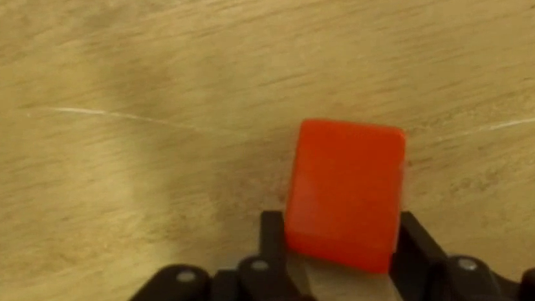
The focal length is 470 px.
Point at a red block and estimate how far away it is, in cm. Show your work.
Pixel: (347, 180)
Endpoints: (337, 263), (353, 122)
Size in pixels = √((353 - 337)² + (263 - 122)²) = 142 px
True size ≈ 4.2 cm
Depth = focal length × true size / size in pixels = 470 × 4.2 / 142 = 13.9 cm
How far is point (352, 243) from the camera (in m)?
0.14
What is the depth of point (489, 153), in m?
0.17
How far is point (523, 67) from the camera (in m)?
0.16
